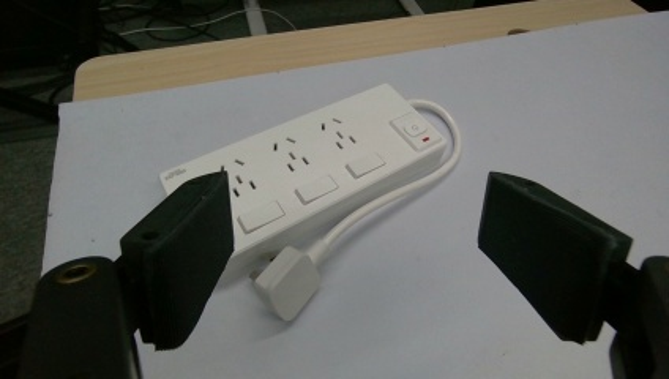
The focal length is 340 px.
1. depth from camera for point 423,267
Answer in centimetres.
The depth is 25 cm.
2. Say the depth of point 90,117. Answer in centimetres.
It's about 30 cm away.
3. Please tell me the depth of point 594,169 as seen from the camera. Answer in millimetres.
307 mm.
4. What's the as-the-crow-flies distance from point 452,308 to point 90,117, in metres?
About 0.34 m apart.
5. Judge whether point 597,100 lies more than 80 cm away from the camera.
No
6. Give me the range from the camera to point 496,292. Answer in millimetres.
Looks like 239 mm.
